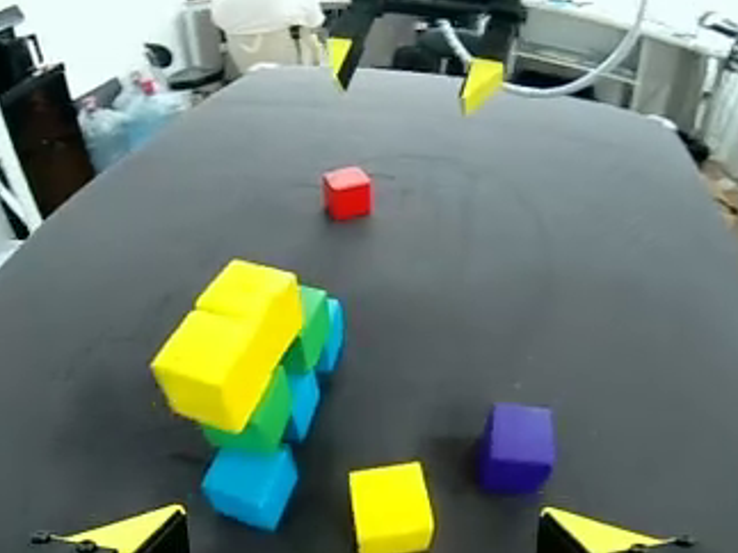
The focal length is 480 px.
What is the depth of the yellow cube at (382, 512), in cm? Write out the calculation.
Physical span ≈ 3.0 cm
Edge pixels: (354, 517), (429, 504)
Span in pixels = sqrt((429 - 354)^2 + (517 - 504)^2) = 76 px
Distance from the camera = focal length * physical span / span in pixels = 480 * 3.0 / 76 = 18.9 cm
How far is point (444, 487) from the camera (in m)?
0.221
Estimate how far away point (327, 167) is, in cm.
44.2
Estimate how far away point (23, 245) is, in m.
0.379
